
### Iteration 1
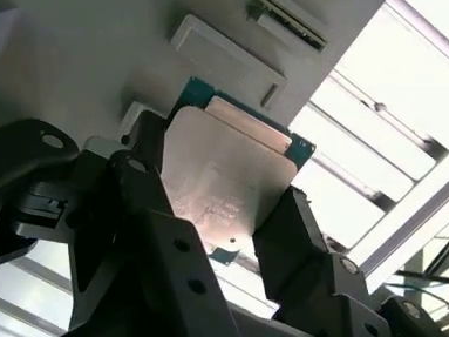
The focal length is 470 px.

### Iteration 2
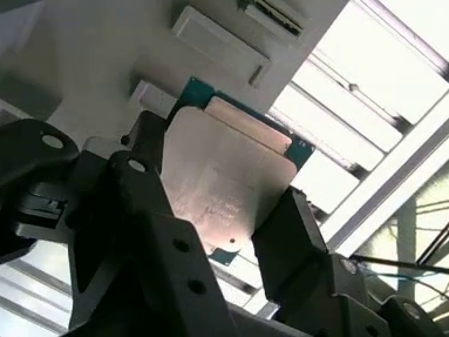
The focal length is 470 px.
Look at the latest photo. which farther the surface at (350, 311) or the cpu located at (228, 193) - the cpu located at (228, 193)

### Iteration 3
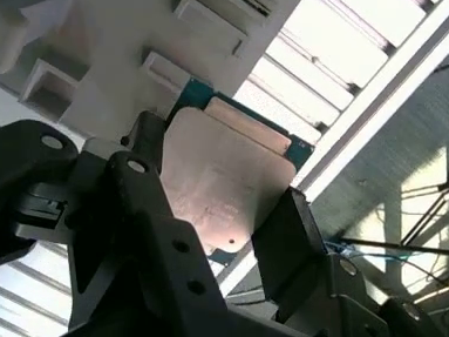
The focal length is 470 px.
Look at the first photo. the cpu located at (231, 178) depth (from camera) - 5.7 inches

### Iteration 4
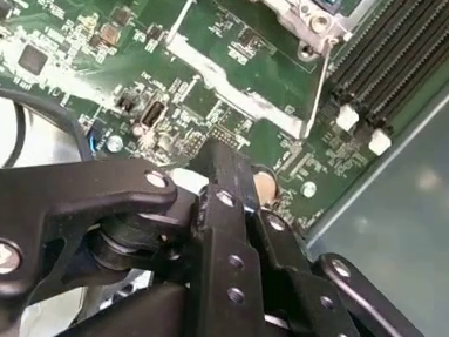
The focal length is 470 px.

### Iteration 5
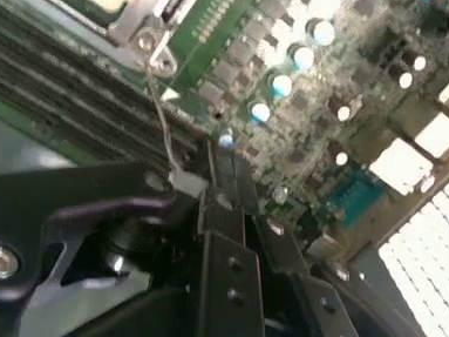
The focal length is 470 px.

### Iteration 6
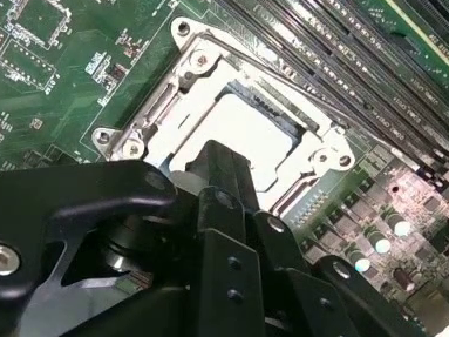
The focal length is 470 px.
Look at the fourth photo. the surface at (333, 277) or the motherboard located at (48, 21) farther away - the motherboard located at (48, 21)
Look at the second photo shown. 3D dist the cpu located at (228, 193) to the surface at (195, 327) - 3.1 inches
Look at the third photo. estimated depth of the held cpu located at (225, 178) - 5.7 inches
